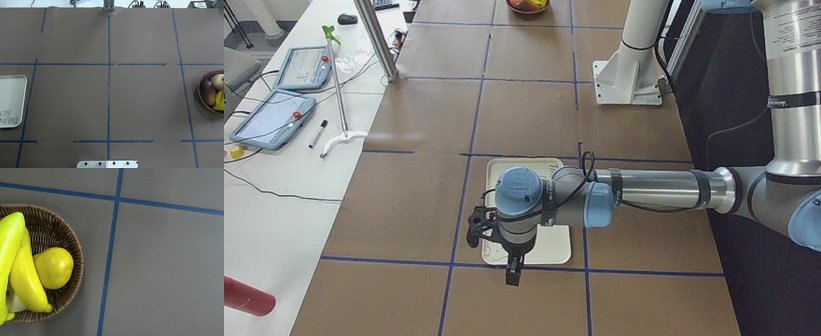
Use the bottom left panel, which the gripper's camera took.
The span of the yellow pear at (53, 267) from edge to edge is 64 mm.
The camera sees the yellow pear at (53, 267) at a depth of 277 mm.
